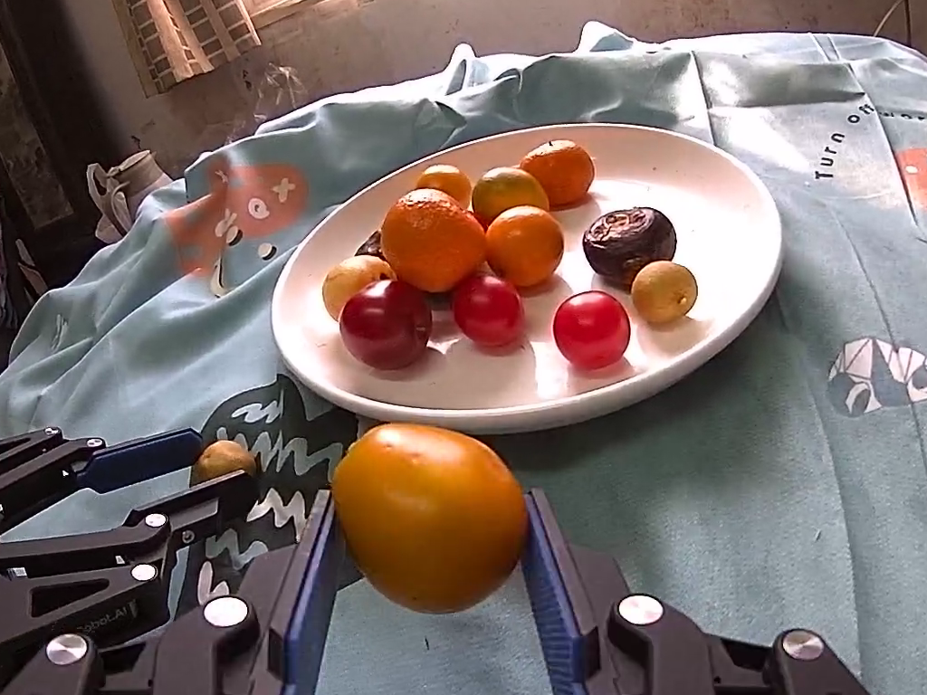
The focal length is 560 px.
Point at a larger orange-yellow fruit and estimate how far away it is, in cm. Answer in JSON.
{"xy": [430, 527], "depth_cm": 9.9}
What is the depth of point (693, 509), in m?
0.160
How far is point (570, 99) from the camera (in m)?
0.389
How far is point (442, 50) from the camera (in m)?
1.032
